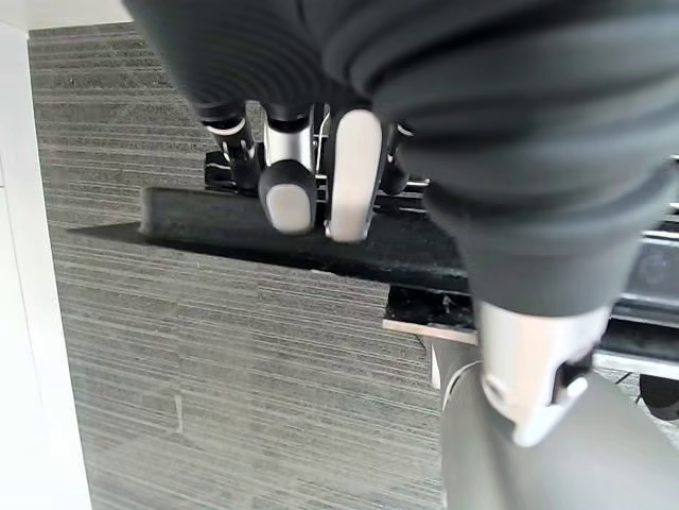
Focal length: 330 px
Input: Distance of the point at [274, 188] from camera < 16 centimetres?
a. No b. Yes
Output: b.
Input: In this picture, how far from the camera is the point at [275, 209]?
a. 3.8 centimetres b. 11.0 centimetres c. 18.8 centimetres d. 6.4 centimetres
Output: b.
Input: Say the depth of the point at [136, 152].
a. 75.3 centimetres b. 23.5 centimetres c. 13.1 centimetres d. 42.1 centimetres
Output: a.
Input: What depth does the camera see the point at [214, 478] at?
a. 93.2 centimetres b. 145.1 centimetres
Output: a.
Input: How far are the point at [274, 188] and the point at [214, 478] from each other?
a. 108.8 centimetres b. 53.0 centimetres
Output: a.
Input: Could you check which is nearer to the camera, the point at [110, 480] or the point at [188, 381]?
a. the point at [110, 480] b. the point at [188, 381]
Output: b.
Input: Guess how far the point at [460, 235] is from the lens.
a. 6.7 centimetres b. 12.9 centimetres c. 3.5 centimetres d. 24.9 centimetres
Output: a.
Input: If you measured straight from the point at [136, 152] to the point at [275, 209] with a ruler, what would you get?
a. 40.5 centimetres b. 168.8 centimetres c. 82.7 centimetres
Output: c.
